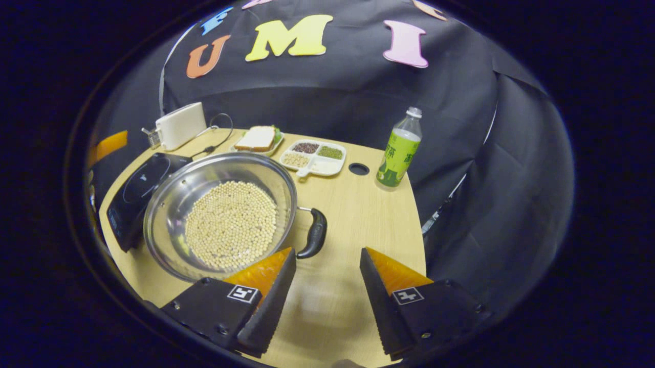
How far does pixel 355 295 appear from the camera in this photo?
0.19 m

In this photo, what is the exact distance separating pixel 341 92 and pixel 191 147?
0.61m

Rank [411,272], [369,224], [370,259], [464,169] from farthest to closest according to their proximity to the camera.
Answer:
1. [464,169]
2. [369,224]
3. [370,259]
4. [411,272]

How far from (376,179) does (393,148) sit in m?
0.10

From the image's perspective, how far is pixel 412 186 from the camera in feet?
2.42

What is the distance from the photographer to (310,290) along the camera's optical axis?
0.19m

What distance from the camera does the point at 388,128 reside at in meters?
0.59

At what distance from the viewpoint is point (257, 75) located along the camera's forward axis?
1.576 ft

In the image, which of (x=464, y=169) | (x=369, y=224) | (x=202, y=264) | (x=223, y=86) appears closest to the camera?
(x=202, y=264)

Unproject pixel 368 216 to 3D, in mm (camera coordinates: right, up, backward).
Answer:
(77, -63, -308)

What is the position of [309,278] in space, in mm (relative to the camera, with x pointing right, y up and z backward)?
(-28, -149, -204)

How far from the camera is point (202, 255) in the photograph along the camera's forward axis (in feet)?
0.61

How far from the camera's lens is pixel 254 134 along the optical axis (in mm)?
452

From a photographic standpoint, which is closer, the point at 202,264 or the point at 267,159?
the point at 202,264

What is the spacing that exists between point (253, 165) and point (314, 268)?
9.93 inches

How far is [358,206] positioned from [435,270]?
782 mm

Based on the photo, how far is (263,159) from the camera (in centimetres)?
30.9

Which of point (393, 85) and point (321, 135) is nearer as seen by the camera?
point (393, 85)

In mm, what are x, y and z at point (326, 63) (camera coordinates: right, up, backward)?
(-10, 516, -437)

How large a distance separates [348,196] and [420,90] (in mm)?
536

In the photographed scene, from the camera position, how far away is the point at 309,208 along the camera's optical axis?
310mm

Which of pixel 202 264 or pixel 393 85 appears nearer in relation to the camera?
pixel 202 264

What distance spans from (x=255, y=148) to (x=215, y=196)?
0.19m
